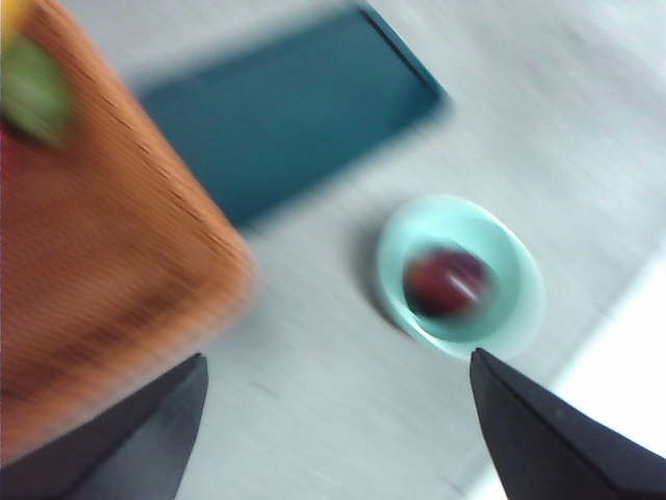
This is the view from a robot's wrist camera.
(1) My fingers vs the dark maroon plum at (444, 283): how far apart, left to right?
Solution: 0.076 m right
(2) If the end effector travels 0.5 m straight along where it's pointed, does it stop short of the dark maroon plum at (444, 283)? Return a boolean.
Solution: false
